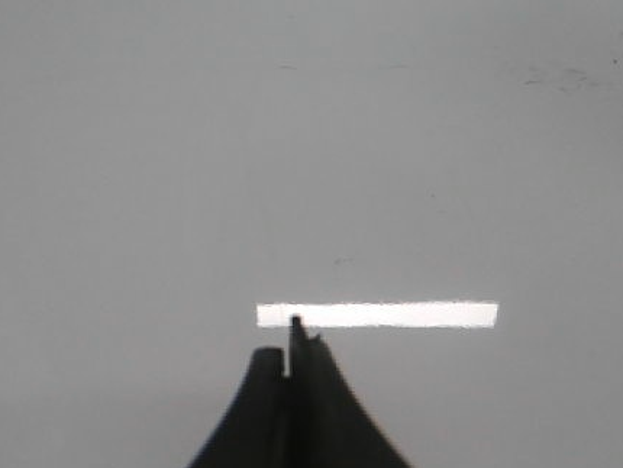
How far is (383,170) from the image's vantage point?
1.123 ft

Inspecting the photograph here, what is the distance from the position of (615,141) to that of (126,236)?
0.235 m

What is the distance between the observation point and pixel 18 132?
13.75 inches

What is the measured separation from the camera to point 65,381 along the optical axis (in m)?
0.334

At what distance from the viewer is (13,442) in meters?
0.331

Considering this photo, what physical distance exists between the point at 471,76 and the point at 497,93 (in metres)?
0.015

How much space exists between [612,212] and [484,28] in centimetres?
10.5

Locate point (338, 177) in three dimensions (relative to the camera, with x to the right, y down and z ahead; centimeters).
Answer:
(1.3, -2.7, 34.2)

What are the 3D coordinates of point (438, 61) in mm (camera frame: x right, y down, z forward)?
(61, -84, 347)

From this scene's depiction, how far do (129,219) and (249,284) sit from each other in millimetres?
67

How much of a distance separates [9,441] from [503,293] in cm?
23.8

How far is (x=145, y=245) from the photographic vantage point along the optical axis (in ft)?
1.119

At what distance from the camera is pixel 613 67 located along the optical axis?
344 millimetres

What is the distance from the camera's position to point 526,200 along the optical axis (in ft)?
1.113

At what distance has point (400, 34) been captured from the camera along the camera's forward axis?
0.348 meters

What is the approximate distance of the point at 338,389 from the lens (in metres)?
0.098

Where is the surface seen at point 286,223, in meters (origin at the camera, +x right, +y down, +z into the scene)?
(-0.012, -0.005, 0.341)

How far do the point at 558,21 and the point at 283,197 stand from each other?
15.7 cm
